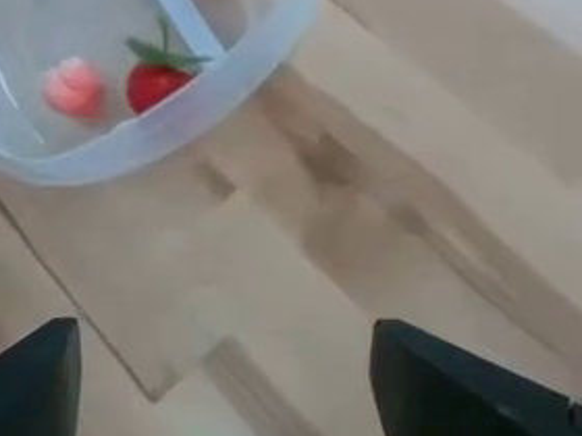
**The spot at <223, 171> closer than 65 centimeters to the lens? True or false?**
True

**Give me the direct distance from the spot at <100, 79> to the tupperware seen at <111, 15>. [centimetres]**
4.7

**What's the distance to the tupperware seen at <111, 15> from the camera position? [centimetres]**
32.6

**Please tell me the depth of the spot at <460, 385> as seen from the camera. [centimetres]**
8.4

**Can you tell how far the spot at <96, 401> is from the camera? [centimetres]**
27.6

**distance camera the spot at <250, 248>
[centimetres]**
28.6

